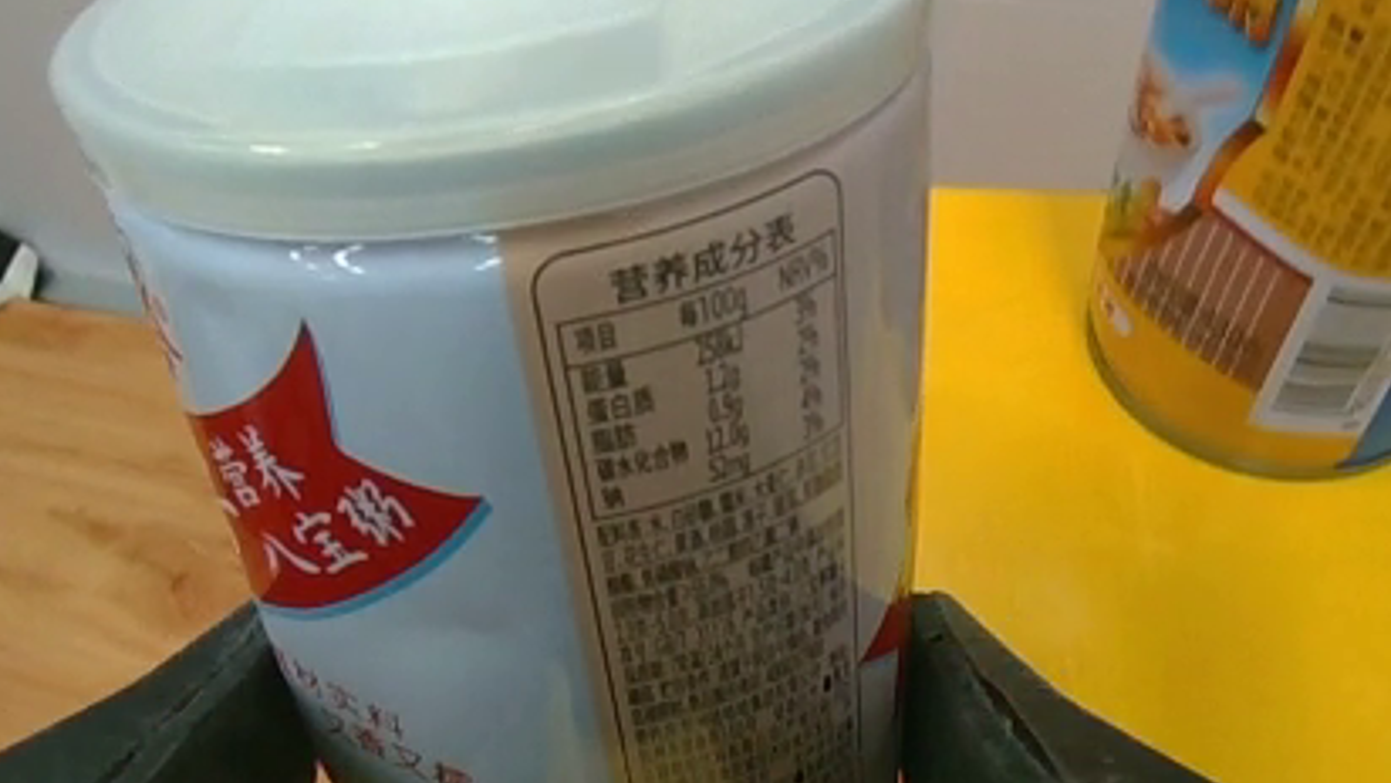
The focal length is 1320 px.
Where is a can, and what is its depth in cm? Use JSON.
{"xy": [514, 156], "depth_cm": 7.5}
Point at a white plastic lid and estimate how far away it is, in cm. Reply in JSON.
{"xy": [552, 18], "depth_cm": 8.2}
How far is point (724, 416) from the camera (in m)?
0.090
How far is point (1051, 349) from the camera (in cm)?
24.5
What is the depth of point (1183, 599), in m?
0.213
